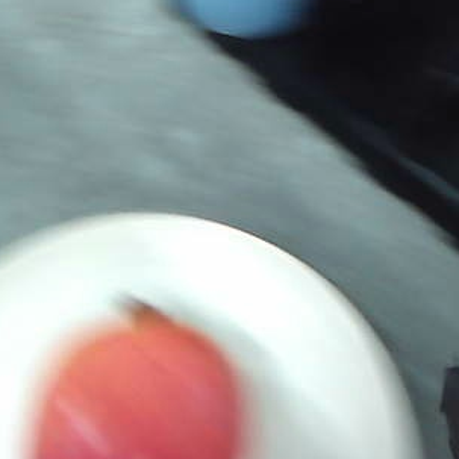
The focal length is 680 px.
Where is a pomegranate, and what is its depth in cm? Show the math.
Pixel: (135, 430)
Opposite edges: (35, 427), (243, 427)
Apparent size = 243 - 35 = 208 px
Actual size: about 6.8 cm
Depth = focal length * actual size / apparent size = 680 * 6.8 / 208 = 22.2 cm
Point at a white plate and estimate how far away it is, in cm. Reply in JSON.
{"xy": [324, 367], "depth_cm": 26.8}
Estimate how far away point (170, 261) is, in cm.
29.5
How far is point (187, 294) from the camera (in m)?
0.29
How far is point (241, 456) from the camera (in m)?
0.23
